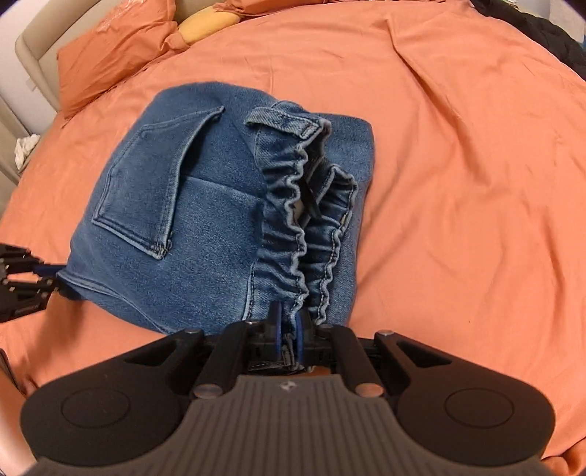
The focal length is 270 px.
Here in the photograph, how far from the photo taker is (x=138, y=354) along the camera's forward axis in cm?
7.0

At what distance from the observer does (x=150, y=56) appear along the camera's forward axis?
0.651 metres

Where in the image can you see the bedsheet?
(476, 182)

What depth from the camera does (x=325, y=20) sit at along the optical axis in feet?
1.502

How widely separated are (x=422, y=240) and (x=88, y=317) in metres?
0.403

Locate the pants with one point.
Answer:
(205, 227)

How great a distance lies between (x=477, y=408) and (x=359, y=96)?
358 mm

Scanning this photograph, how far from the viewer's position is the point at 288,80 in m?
0.366

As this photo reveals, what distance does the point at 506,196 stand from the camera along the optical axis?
0.640 feet

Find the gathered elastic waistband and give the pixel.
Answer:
(293, 227)

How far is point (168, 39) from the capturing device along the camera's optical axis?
0.629 metres

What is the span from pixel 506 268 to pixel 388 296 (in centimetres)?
10.9

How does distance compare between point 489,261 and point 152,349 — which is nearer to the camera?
point 152,349

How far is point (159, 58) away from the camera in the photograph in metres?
0.657

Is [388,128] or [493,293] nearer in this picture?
[493,293]

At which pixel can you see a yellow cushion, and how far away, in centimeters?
(208, 24), 61.3 centimeters

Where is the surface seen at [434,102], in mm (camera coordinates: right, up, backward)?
(177, 180, -268)

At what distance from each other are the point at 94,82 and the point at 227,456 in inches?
46.99

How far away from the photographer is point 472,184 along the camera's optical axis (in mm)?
211

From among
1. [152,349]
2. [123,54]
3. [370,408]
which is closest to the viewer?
[370,408]

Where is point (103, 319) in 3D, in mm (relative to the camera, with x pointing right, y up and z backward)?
(-237, -90, -272)

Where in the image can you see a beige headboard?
[40, 44]
